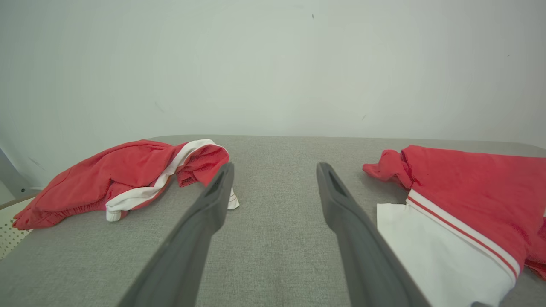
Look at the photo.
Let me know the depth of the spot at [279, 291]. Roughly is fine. 0.19 m.
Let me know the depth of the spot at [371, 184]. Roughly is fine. 0.30 m.
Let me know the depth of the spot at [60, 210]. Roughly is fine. 0.24 m.
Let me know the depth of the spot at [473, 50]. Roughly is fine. 0.51 m.
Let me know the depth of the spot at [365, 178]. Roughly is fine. 0.32 m.
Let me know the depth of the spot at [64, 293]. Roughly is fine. 0.18 m.
